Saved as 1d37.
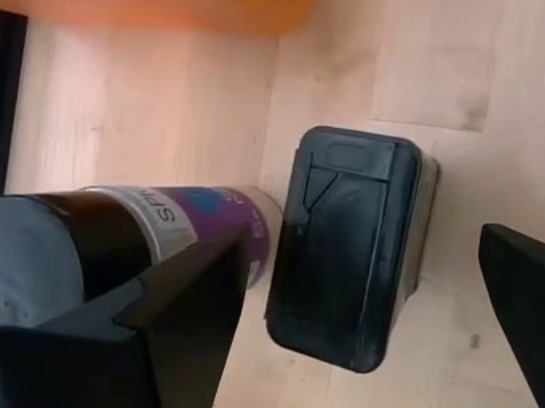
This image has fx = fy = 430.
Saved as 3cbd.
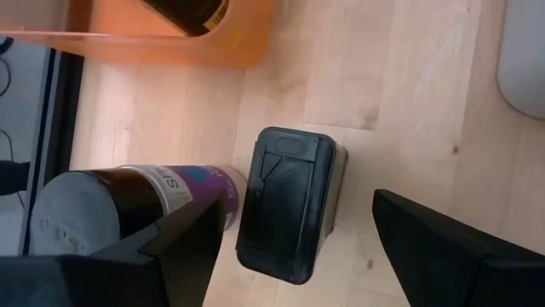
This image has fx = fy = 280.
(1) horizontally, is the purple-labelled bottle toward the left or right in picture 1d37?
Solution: left
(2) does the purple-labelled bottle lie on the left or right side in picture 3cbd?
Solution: left
